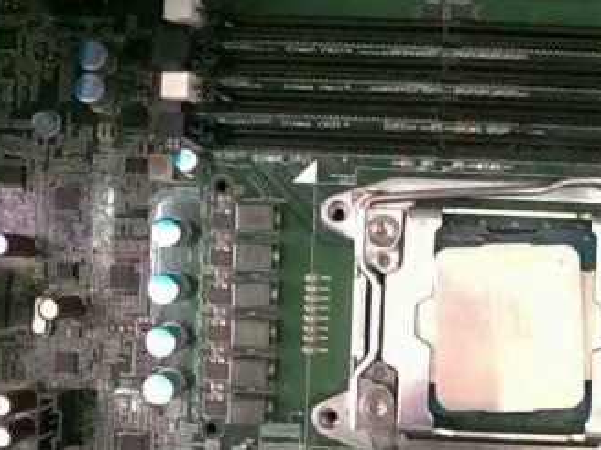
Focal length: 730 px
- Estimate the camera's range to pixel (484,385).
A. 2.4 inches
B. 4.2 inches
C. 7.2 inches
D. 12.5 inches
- C
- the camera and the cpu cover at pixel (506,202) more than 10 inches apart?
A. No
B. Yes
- A
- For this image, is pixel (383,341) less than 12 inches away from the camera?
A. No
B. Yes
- B
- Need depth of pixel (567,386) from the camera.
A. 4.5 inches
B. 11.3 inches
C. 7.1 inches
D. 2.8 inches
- C
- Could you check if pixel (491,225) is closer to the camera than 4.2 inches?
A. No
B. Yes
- A
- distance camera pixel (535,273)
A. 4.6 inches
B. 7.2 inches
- B
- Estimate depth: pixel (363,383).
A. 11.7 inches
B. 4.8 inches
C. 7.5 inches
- C
